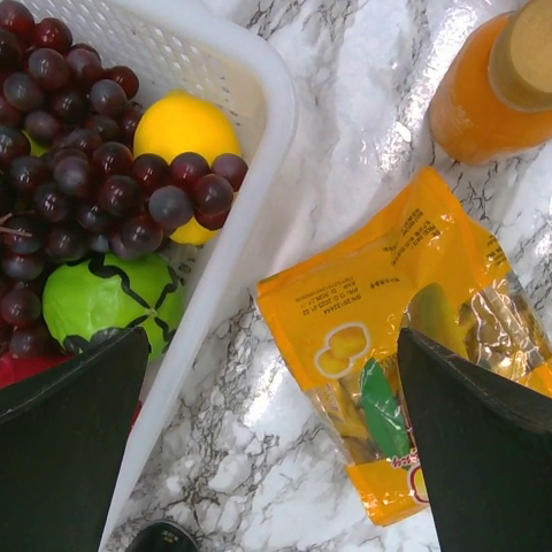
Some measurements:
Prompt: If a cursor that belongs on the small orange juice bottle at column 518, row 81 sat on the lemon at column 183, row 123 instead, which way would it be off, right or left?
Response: left

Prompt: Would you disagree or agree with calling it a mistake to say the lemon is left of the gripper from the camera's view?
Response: disagree

